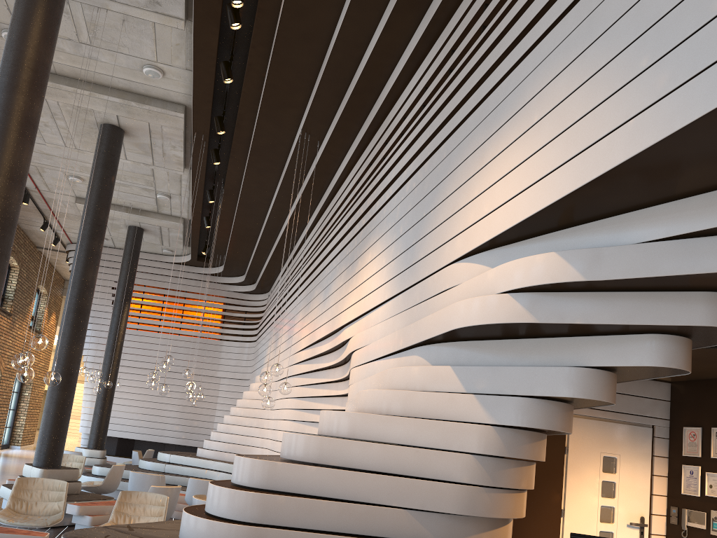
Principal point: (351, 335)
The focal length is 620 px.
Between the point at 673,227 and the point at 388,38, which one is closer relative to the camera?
the point at 673,227

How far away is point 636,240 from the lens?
2.98 m

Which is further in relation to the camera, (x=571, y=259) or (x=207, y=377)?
(x=207, y=377)

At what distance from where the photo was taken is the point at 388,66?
633 centimetres

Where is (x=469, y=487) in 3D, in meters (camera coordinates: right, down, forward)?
(0.69, 0.89, 3.61)

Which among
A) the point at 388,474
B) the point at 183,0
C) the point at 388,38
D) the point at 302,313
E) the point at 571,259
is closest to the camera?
the point at 571,259

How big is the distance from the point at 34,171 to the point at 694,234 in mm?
12784

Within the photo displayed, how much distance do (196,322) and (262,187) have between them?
7606 millimetres

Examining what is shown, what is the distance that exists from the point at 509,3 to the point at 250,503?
353cm

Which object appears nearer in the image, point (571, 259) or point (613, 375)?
point (571, 259)

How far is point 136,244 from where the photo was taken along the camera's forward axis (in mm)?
14760

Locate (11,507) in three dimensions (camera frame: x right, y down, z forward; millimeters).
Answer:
(-3752, 1895, 6816)

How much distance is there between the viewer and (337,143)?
8.14 meters

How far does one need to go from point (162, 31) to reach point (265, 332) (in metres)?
8.40

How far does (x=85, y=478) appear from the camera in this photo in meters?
11.5

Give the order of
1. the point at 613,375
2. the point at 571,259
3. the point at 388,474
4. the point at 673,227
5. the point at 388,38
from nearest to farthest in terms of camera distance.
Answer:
the point at 673,227
the point at 571,259
the point at 613,375
the point at 388,474
the point at 388,38

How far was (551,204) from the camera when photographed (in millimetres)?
3088

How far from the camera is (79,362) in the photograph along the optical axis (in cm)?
923

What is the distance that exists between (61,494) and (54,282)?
1646 centimetres

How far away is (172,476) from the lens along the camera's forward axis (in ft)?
38.2

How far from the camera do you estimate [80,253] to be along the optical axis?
9316mm

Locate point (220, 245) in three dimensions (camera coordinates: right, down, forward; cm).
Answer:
(-326, -225, 1536)

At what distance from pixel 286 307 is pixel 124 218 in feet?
16.9
